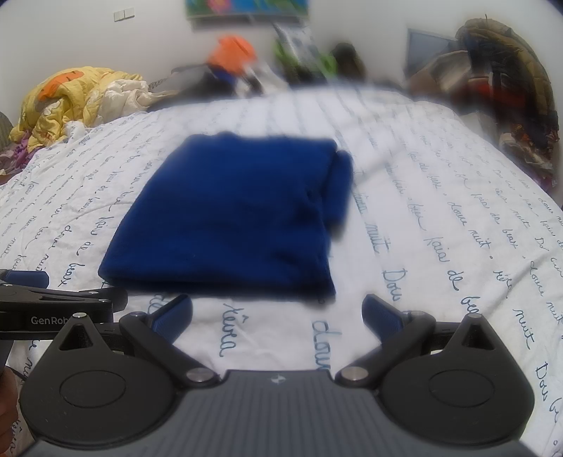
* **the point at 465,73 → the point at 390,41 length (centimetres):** 119.6
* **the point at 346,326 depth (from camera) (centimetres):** 18.1
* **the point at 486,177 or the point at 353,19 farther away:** point at 353,19
